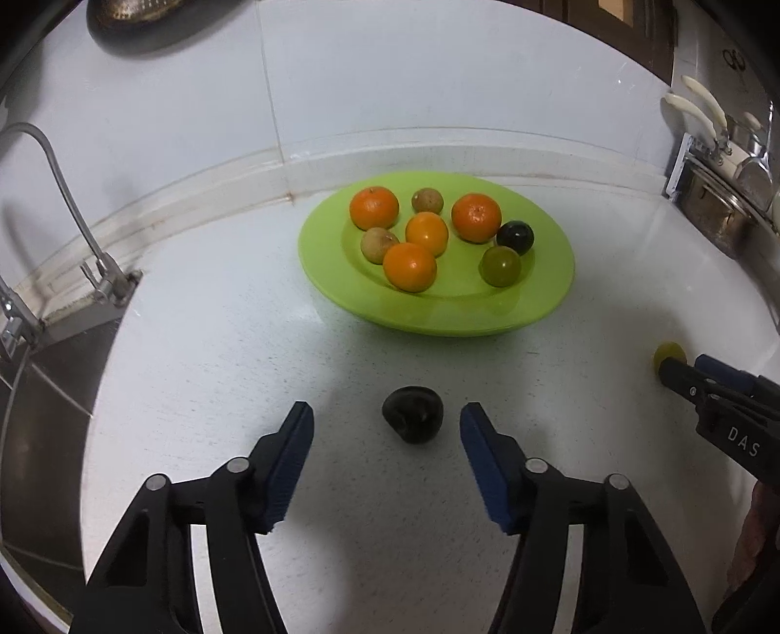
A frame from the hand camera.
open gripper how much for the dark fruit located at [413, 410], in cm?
Around 2.5 cm
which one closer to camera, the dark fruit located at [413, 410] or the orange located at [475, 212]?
The dark fruit
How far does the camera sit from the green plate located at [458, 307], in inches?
Around 7.0 in
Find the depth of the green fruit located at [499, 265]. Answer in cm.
Around 18.3 cm
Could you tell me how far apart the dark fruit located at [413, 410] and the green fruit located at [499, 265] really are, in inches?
Around 4.5 in
